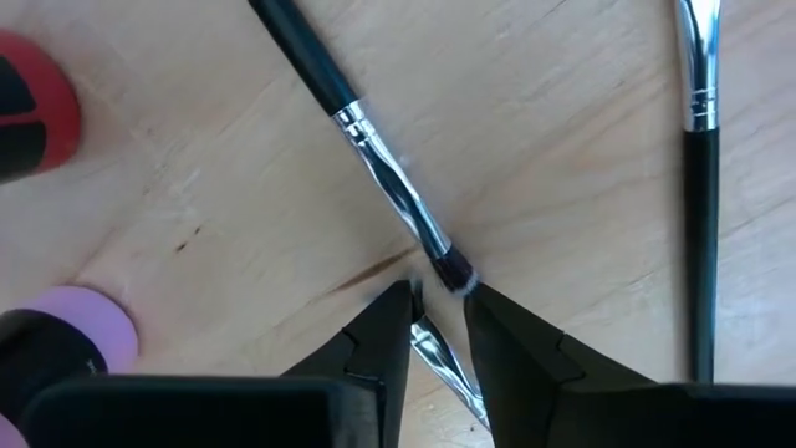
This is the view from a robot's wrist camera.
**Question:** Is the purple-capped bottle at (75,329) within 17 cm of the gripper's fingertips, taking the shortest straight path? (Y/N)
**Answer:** Y.

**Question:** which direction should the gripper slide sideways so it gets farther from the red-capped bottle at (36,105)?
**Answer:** Right.

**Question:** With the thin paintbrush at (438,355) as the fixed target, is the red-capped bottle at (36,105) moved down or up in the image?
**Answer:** Down.

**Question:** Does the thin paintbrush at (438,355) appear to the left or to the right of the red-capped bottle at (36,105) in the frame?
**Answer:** Right.

